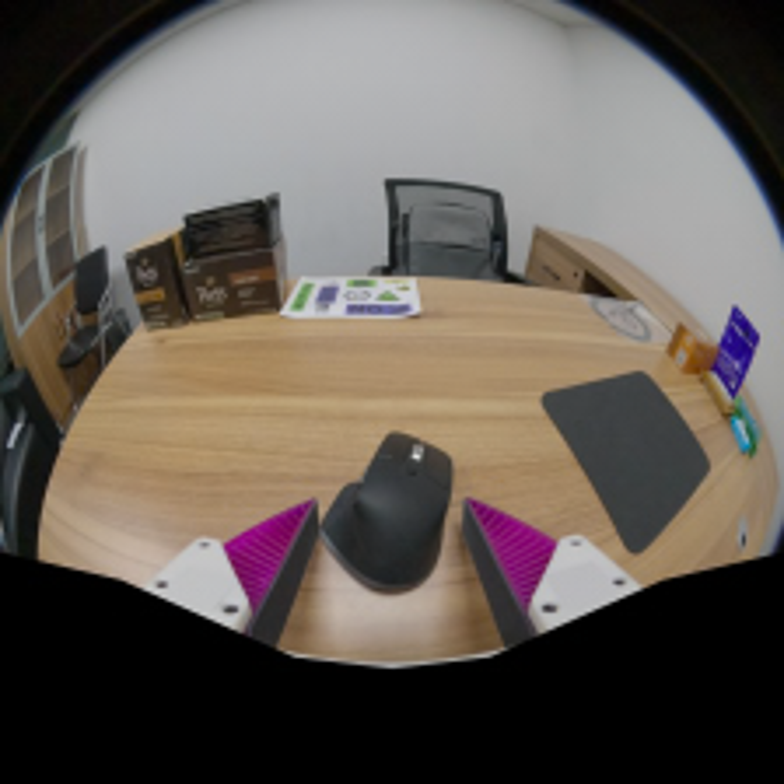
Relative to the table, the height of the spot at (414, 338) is 0 centimeters.
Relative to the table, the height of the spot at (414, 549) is 3 centimeters.
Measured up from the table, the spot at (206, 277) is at 7 centimeters.
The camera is 21 centimeters above the table.
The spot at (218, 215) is 16 centimeters above the table.
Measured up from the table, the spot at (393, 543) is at 4 centimeters.
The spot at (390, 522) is 4 centimeters above the table.
